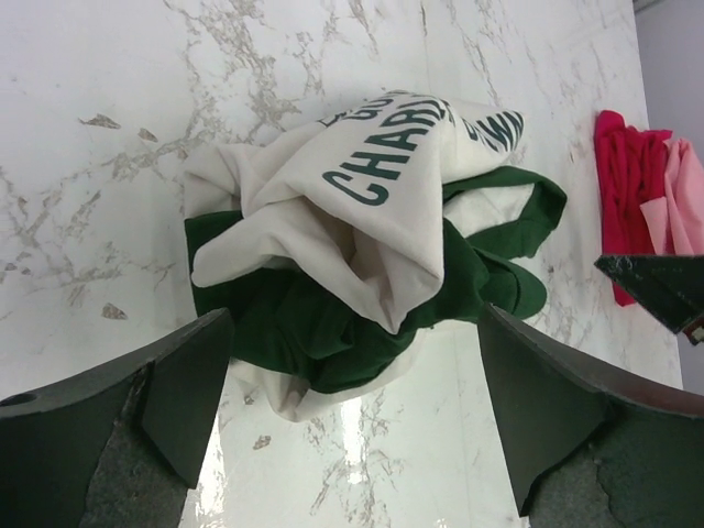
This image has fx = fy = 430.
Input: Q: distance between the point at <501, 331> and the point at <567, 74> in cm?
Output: 51.0 centimeters.
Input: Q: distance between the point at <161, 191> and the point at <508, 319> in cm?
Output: 17.9 centimeters.
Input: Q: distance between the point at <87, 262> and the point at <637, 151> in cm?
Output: 57.5 centimeters.
